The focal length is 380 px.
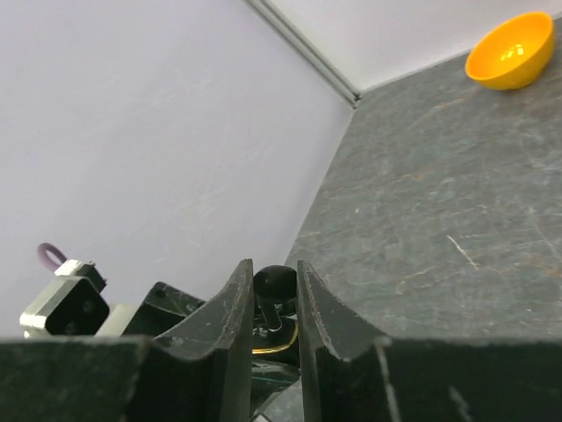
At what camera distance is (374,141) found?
2.462 feet

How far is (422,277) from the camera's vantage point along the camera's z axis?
1.612 ft

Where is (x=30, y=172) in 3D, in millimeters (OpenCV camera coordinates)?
(-408, -62, 604)

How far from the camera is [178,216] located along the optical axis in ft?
2.402

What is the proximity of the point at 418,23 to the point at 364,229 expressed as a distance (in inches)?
16.03

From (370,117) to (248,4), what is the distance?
0.360m

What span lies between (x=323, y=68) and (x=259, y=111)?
0.204 m

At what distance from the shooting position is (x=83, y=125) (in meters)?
0.647

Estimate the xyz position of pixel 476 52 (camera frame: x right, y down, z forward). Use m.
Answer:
(0.293, -0.238, 0.558)

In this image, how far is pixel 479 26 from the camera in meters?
0.652

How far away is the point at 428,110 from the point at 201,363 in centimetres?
71.3

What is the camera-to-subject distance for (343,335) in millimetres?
78

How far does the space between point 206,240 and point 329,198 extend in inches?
10.39

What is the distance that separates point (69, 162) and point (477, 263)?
643 millimetres

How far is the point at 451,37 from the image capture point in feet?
2.282

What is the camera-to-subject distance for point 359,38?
2.617ft

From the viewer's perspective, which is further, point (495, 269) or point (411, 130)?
point (411, 130)

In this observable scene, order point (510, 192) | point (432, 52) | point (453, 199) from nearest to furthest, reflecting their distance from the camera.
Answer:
point (510, 192) → point (453, 199) → point (432, 52)

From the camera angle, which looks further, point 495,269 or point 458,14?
point 458,14

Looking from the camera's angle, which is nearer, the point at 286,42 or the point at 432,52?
the point at 432,52

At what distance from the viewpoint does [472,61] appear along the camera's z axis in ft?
1.825

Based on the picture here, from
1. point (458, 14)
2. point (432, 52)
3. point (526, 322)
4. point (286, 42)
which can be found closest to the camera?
point (526, 322)

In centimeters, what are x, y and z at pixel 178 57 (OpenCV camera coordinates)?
(-20.1, -30.0, 73.5)
